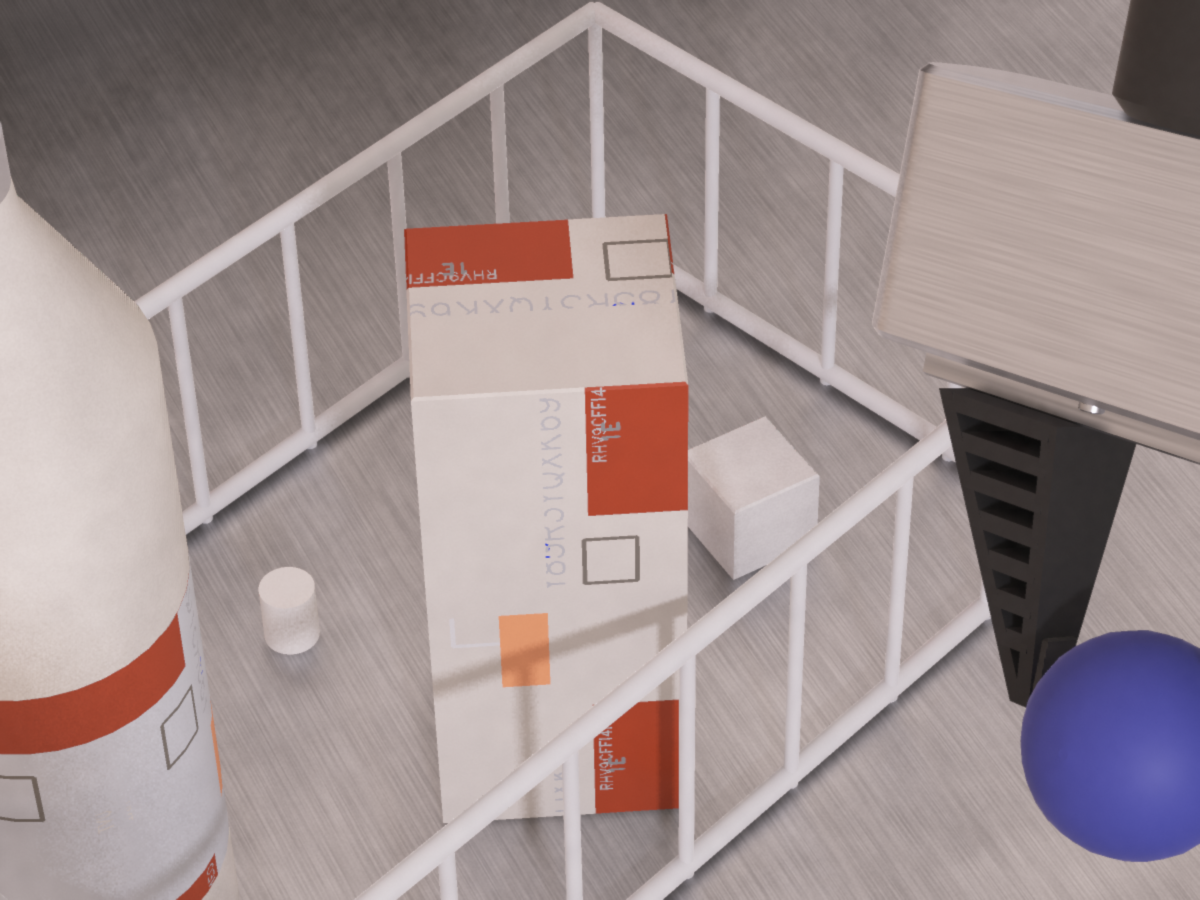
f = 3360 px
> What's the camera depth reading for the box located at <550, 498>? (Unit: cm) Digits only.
94.8
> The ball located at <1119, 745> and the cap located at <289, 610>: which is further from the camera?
cap
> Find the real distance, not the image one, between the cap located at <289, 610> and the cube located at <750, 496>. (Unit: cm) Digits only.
15.5
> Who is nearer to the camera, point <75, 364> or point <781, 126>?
point <75, 364>
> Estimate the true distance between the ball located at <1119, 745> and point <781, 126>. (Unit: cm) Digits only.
54.4
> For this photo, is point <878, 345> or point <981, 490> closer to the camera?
point <981, 490>
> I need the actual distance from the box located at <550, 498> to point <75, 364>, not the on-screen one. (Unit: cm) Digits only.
16.8
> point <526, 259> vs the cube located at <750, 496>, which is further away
cube located at <750, 496>
